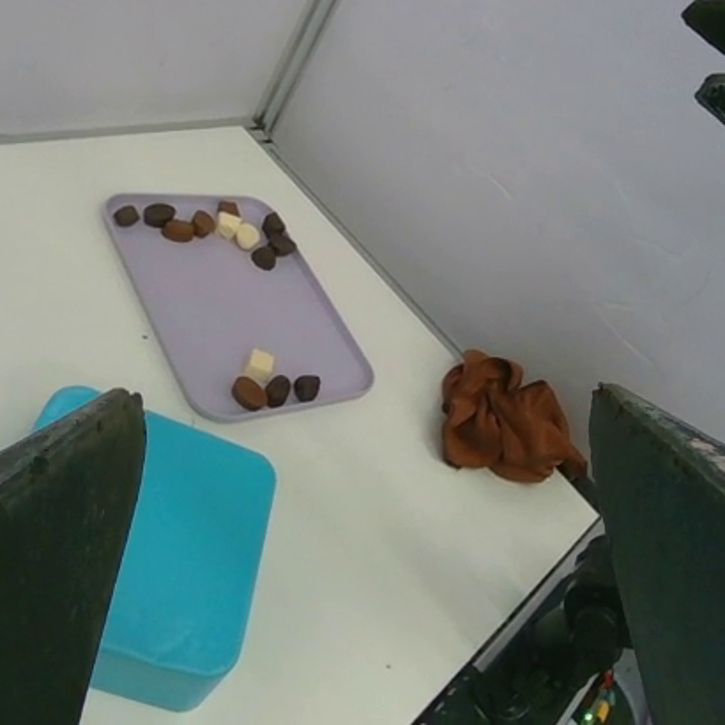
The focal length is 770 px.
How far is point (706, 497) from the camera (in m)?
0.095
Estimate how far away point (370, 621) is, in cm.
63.5
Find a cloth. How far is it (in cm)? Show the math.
Position in the image: (504, 434)
Edge pixels: (514, 363), (514, 480)
Apparent size = 480 − 363 = 117 px
Physical size ≈ 13.7 cm
Distance = focal length × physical size ÷ apparent size = 770 × 13.7 ÷ 117 = 90.2 cm
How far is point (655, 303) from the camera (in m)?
0.875
